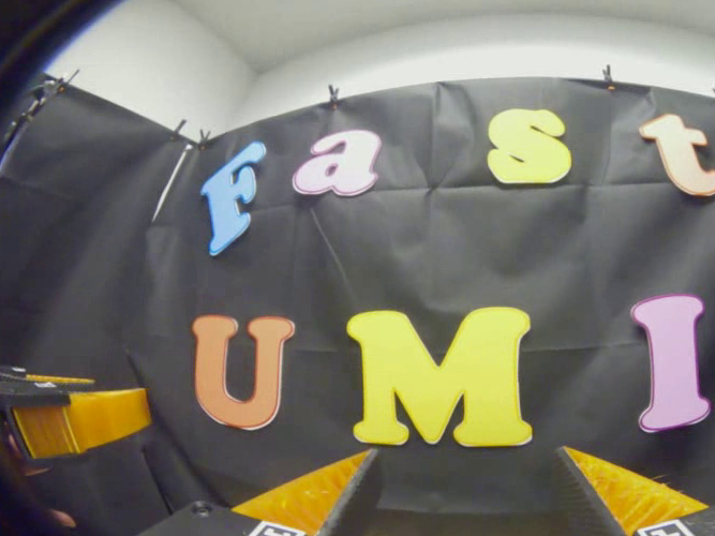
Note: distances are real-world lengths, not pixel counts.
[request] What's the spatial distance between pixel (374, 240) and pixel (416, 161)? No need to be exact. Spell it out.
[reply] twenty-five centimetres
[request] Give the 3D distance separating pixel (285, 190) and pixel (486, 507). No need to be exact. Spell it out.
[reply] ninety-five centimetres
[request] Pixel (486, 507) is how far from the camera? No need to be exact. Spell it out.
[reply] forty-eight centimetres
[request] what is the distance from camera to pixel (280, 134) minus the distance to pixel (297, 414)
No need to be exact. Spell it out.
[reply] thirty-three centimetres
